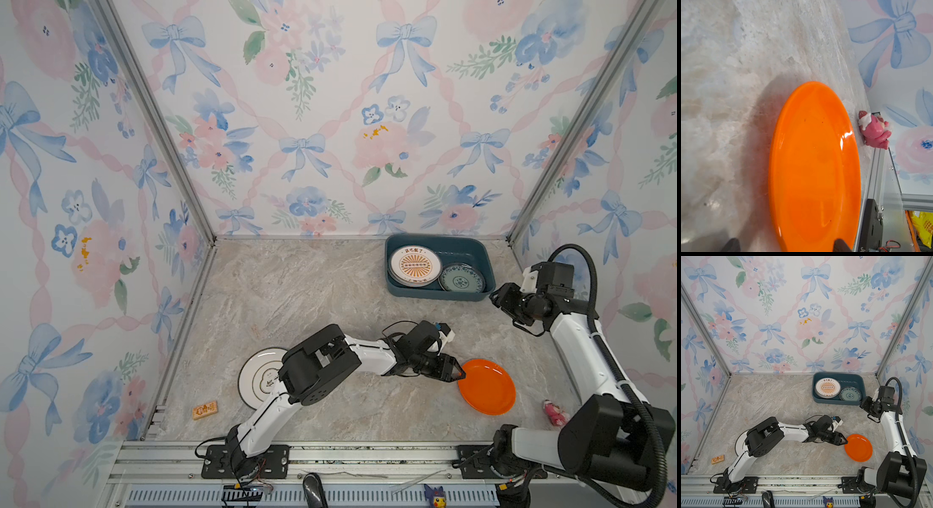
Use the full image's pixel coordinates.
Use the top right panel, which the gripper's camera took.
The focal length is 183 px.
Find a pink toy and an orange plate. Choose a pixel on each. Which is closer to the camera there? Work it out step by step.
Pink toy: at (874, 129), depth ≈ 27.6 cm
Orange plate: at (813, 174), depth ≈ 16.4 cm
Comparison: 16.4 < 27.6
Closer: orange plate
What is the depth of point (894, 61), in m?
0.344
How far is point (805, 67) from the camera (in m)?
0.183
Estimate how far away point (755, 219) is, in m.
0.115
